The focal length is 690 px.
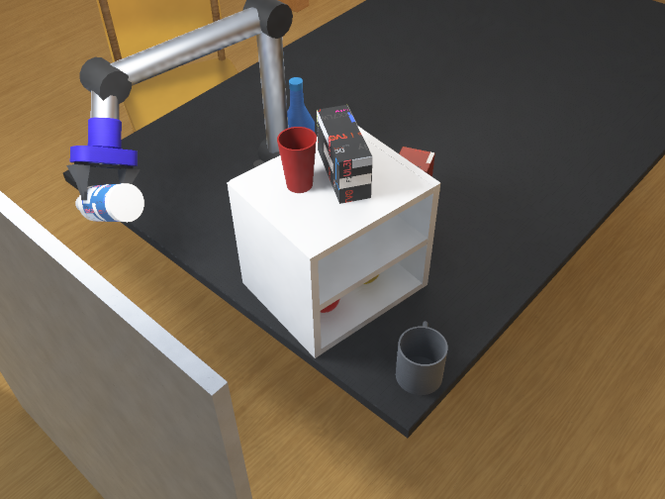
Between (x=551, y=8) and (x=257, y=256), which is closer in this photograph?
(x=257, y=256)

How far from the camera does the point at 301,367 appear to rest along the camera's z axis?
217.7cm

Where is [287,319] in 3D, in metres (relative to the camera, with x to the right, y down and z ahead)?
(-0.090, 0.140, 1.378)

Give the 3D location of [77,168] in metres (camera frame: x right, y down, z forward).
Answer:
(-0.450, -0.142, 1.195)

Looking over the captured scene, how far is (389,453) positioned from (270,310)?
759 mm

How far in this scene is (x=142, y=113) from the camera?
93.54 inches

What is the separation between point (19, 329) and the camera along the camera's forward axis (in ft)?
4.081

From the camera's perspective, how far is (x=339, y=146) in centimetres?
121.3

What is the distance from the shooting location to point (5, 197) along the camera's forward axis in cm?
84.3

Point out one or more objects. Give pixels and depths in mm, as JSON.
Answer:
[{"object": "bottle", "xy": [112, 203], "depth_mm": 1165}, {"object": "cup", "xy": [298, 159], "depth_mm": 1206}, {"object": "box", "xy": [344, 153], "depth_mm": 1197}, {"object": "mug", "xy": [421, 351], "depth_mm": 1342}]

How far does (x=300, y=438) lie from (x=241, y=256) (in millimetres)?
795

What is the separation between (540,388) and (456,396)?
0.257 meters

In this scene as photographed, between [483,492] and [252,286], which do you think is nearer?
[252,286]

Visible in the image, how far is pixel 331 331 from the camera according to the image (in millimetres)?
1383

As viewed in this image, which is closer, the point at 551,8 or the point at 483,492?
the point at 483,492

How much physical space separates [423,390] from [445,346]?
0.097 metres

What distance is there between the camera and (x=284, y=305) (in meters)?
1.355

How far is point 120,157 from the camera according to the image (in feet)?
4.056
